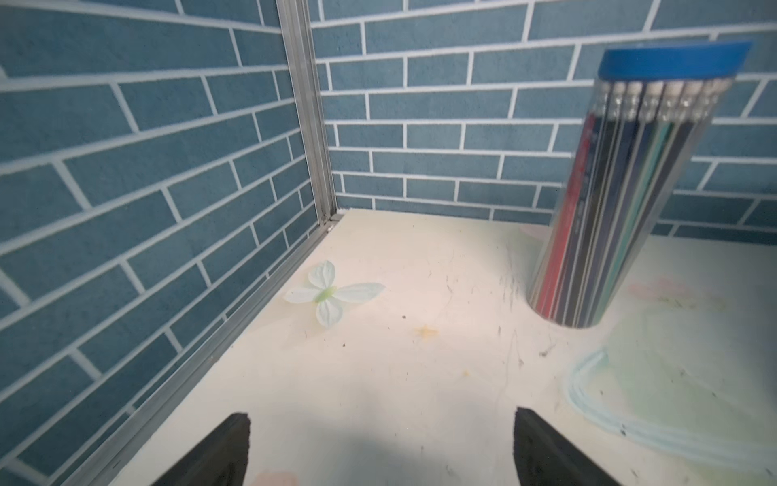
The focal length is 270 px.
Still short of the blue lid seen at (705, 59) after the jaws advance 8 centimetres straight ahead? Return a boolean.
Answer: True
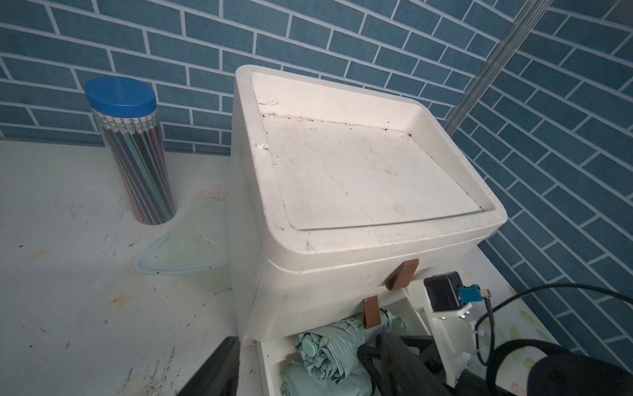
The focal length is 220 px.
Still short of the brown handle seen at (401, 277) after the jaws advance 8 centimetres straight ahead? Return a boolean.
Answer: True
